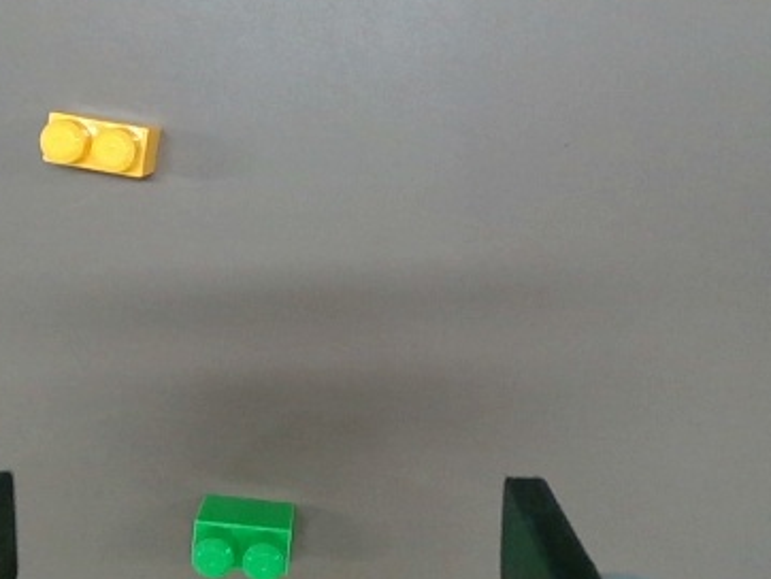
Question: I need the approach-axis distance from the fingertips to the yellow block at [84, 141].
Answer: About 13.3 inches, forward only.

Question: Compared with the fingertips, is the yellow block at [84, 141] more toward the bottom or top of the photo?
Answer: The yellow block at [84, 141] is closer to the top edge than the fingertips.

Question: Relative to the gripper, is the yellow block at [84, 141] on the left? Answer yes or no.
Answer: Yes

